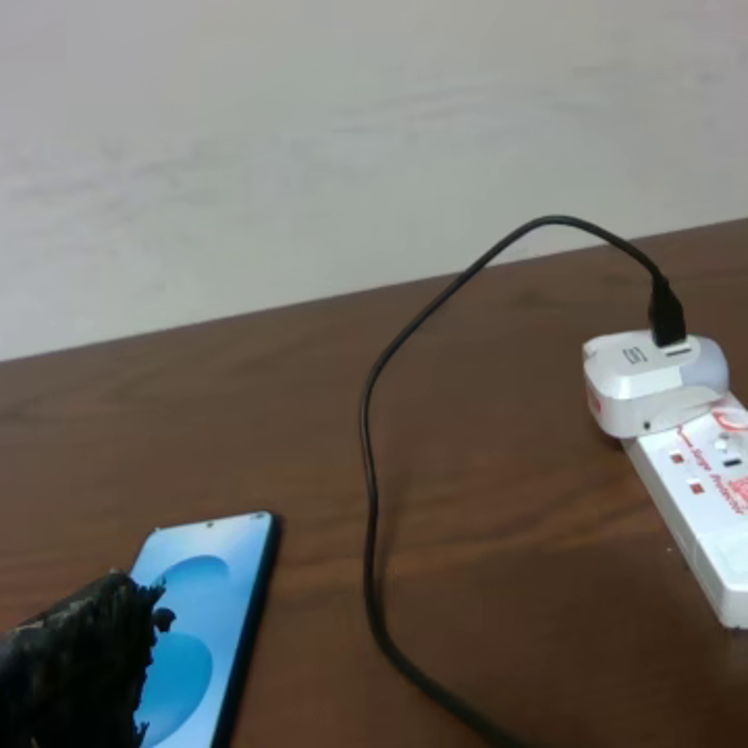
State whether the phone appears left or right of the gripper. Use a full sentence.
Answer:
Aligning the TCP with the phone requires a shift to the left.
Tool tip moves 300 mm along its heading. Still short of the phone afterwards? Write 1 for yes and 0 for no.
Answer:
0
